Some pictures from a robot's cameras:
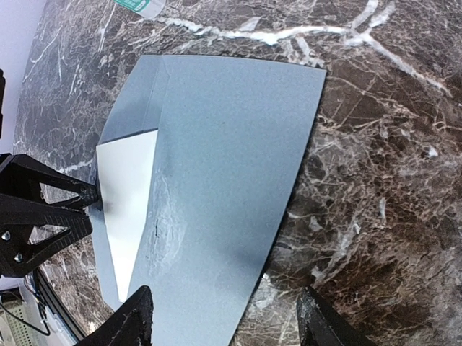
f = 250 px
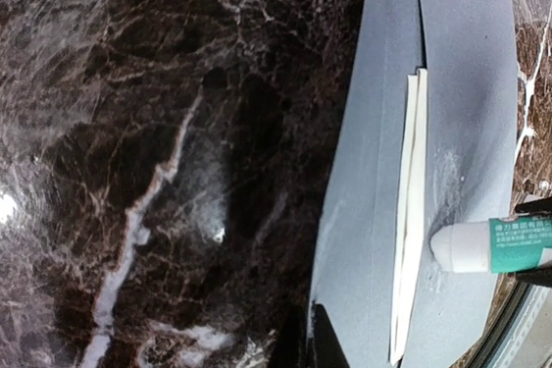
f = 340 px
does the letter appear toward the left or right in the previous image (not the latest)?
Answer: left
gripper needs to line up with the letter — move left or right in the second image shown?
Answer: right
